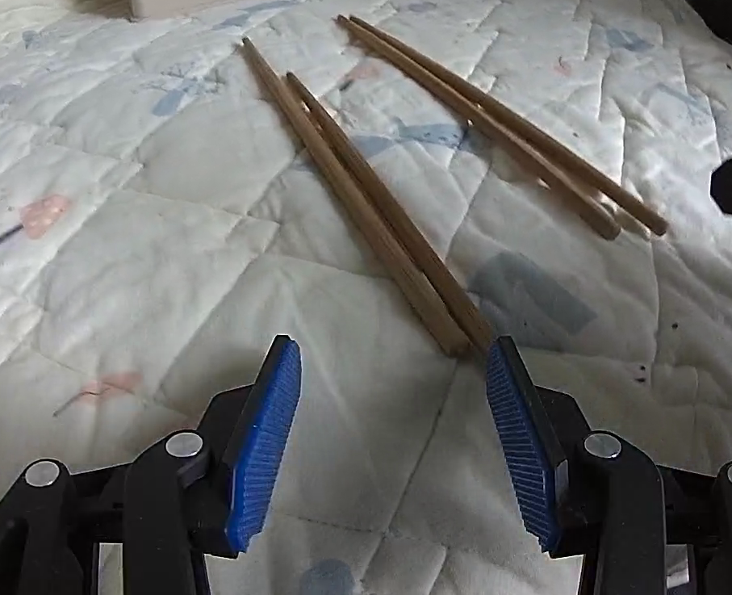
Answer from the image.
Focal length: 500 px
Quick one: depth of point (36, 140), in m?
Answer:
0.211 m or so.
Depth of point (110, 124) from the viewer, in m?
Answer:
Its depth is about 0.219 m.
What's the depth of point (173, 27) in this frame, in m?
Answer:
Roughly 0.303 m from the viewpoint.
